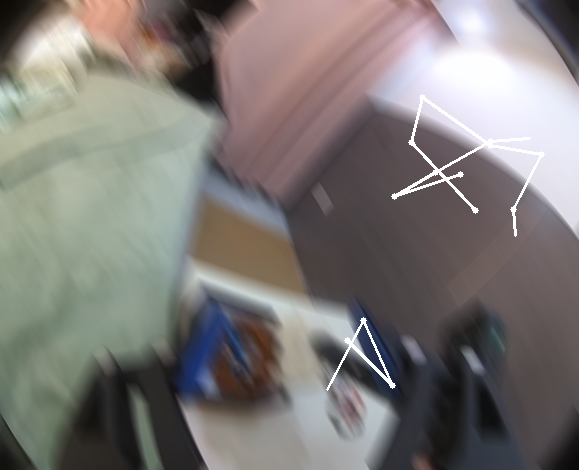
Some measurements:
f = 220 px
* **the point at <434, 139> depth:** 893 mm
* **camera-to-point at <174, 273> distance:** 294 mm
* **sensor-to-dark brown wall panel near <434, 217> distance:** 812 mm
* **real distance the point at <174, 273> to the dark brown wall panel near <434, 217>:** 964 mm
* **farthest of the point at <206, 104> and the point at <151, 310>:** the point at <206, 104>
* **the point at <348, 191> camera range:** 1316 mm
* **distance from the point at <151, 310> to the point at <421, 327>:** 854 mm
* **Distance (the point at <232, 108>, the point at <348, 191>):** 946 mm
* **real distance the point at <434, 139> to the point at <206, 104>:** 1300 mm
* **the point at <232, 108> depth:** 1245 mm
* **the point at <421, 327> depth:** 703 mm
